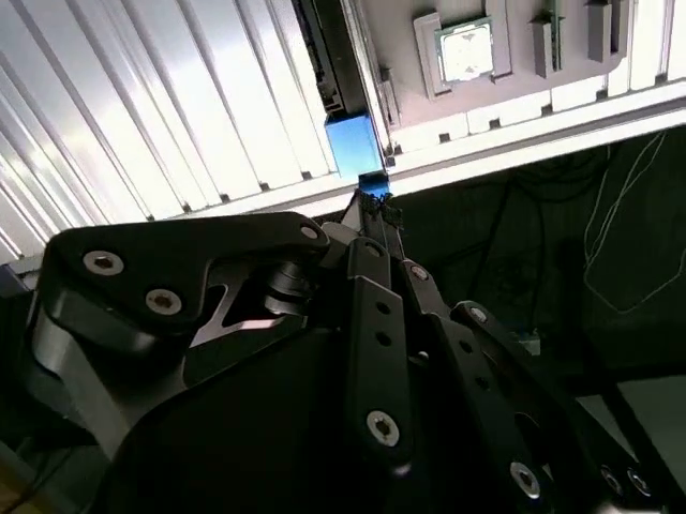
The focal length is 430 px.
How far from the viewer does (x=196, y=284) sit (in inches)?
3.10

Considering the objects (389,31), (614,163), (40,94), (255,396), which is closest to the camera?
(255,396)

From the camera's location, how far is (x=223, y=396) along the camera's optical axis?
0.07 m

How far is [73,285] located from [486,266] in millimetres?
1376

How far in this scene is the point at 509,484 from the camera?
6.3 centimetres

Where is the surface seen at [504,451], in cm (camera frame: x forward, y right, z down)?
(7.0, 2.7, 3.3)

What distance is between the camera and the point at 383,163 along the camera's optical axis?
0.635 feet

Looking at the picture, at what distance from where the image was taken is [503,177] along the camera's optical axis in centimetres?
119.1

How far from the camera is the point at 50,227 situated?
1.342ft

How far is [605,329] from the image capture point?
1.46m

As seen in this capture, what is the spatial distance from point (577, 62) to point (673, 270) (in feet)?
4.52

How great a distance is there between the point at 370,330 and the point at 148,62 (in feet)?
1.06

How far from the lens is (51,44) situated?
0.32m

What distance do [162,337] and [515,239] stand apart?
4.426 feet

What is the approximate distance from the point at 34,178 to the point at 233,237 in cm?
38.6

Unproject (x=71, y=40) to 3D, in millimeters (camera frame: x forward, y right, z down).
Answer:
(315, -203, -161)

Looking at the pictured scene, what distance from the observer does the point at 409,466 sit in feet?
0.20

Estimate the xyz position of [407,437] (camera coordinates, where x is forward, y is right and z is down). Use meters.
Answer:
(0.065, 0.010, 0.028)

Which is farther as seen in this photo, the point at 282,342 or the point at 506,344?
the point at 506,344

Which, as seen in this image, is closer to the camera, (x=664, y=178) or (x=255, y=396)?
(x=255, y=396)

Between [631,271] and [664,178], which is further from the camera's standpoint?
[631,271]

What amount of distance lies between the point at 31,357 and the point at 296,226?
6.3 cm

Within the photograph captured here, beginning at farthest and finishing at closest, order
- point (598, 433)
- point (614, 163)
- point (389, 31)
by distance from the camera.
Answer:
1. point (614, 163)
2. point (389, 31)
3. point (598, 433)
